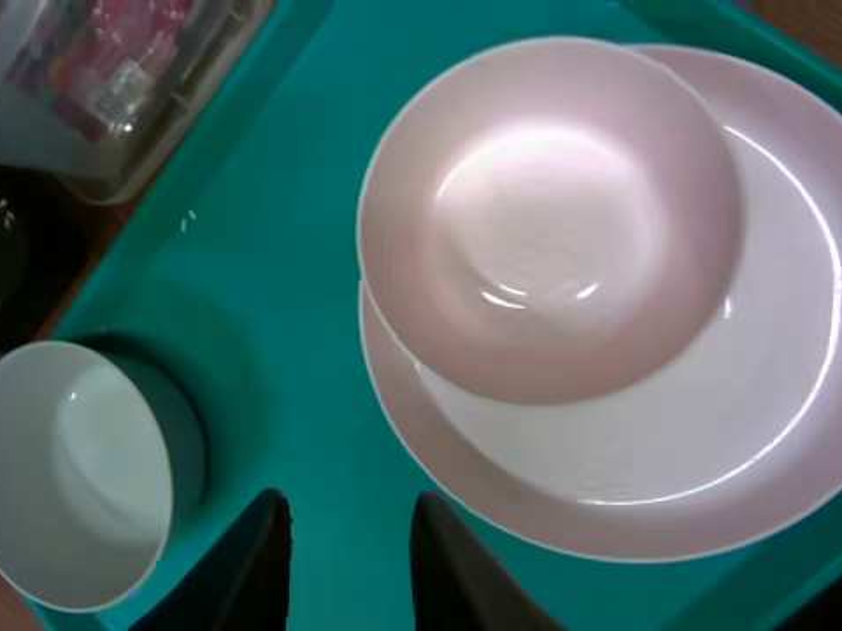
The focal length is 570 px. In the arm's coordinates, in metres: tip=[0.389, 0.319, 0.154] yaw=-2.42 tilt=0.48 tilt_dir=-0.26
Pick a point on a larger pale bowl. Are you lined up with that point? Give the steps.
Larger pale bowl: pixel (546, 211)
Where the gripper would land: (449, 385)
Error right in the image ~ 0.037 m
Error up in the image ~ 0.071 m
Image right, in the arm's axes = (cos(yaw), sin(yaw)) = (cos(-2.42), sin(-2.42)) = (-0.751, -0.661)
Image up, in the arm's axes = (-sin(yaw), cos(yaw)) = (0.661, -0.751)
Move = error right * image right + error up * image up = 0.037 * (-0.751, -0.661) + 0.071 * (0.661, -0.751) = (0.019, -0.078) m
New position = tip + move = (0.389, 0.319) + (0.019, -0.078) = (0.408, 0.241) m
Length of the move = sqrt(0.019**2 + (-0.078)**2) = 0.080 m
Lined up (within 0.02 m)? 0.080 >= 0.02, so no
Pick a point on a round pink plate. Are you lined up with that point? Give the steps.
Round pink plate: pixel (739, 421)
Where the gripper would land: (449, 385)
Error right in the image ~ 0.107 m
Error up in the image ~ -0.009 m
Image right, in the arm's axes = (cos(yaw), sin(yaw)) = (cos(-2.42), sin(-2.42)) = (-0.751, -0.661)
Image up, in the arm's axes = (-sin(yaw), cos(yaw)) = (0.661, -0.751)
Move = error right * image right + error up * image up = 0.107 * (-0.751, -0.661) + (-0.009) * (0.661, -0.751) = (-0.086, -0.064) m
New position = tip + move = (0.389, 0.319) + (-0.086, -0.064) = (0.303, 0.255) m
Length of the move = sqrt((-0.086)**2 + (-0.064)**2) = 0.107 m
Lined up (within 0.02 m)? 0.107 >= 0.02, so no
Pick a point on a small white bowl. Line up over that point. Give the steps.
Small white bowl: pixel (55, 463)
Where the gripper would land: (449, 385)
Error right in the image ~ -0.206 m
Error up in the image ~ -0.051 m
Image right, in the arm's axes = (cos(yaw), sin(yaw)) = (cos(-2.42), sin(-2.42)) = (-0.751, -0.661)
Image up, in the arm's axes = (-sin(yaw), cos(yaw)) = (0.661, -0.751)
Move = error right * image right + error up * image up = -0.206 * (-0.751, -0.661) + (-0.051) * (0.661, -0.751) = (0.121, 0.174) m
New position = tip + move = (0.389, 0.319) + (0.121, 0.174) = (0.510, 0.493) m
Length of the move = sqrt(0.121**2 + 0.174**2) = 0.212 m
Already lined up (within 0.02 m)? 0.212 >= 0.02, so no
